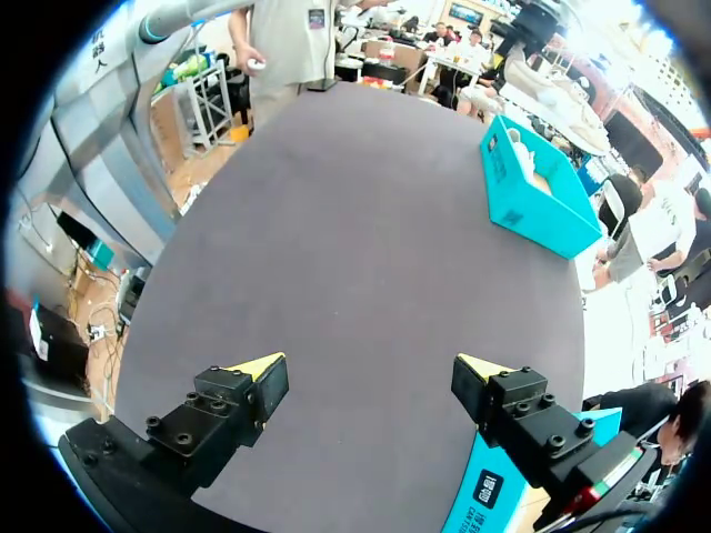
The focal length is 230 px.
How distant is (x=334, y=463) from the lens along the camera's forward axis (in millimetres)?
244

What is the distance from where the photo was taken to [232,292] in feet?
1.06

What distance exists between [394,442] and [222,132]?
2.51 meters

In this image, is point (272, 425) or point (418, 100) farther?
point (418, 100)

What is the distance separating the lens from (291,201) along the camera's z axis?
41.4cm

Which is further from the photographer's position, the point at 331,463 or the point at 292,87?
the point at 292,87

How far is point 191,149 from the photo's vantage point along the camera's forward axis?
137.4cm

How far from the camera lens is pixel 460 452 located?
268 mm

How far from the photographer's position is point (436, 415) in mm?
293

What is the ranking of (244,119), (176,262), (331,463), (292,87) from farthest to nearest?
(244,119) → (292,87) → (176,262) → (331,463)

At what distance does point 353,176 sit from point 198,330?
0.42 metres

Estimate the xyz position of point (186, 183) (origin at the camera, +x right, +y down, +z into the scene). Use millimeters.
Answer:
(-1438, -692, 1287)

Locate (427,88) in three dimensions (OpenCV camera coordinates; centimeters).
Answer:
(65.1, -217.7, 206.4)

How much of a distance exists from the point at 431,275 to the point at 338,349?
0.642ft

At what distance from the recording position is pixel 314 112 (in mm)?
573

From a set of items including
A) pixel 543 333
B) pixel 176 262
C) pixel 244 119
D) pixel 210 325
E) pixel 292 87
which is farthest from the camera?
pixel 244 119

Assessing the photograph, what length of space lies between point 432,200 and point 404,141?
8.70 inches

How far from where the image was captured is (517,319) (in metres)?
0.38

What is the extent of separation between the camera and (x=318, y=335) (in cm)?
32.2

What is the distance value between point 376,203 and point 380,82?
185.4 centimetres

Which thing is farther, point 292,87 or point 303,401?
point 292,87

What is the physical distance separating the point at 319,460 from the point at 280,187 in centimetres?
48.6

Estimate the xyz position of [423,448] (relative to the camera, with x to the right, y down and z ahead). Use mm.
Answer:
(77, 258, 268)
